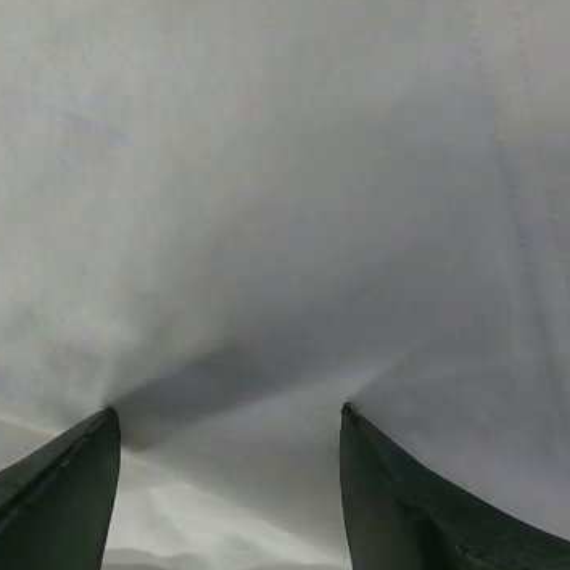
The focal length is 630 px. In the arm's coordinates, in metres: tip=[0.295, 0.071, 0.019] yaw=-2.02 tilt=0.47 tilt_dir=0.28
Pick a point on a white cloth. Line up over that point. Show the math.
White cloth: pixel (221, 203)
Spot straight below the gripper: (246, 398)
Gap right in the picture ≈ -0.006 m
Gap up in the picture ≈ 0.049 m
Picture right, in the arm's axes = (cos(yaw), sin(yaw)) = (cos(-2.02), sin(-2.02)) = (-0.434, -0.901)
Picture up, in the arm's axes = (-sin(yaw), cos(yaw)) = (0.901, -0.434)
Move = gap right × picture right + gap up × picture up = -0.006 × (-0.434, -0.901) + 0.049 × (0.901, -0.434) = (0.047, -0.016) m
Goal = tip + move = (0.295, 0.071) + (0.047, -0.016) = (0.342, 0.055) m
Length of the move = √(0.047² + (-0.016)²) = 0.050 m
Lined up already (within 0.02 m)? 0.050 ≥ 0.02, so no
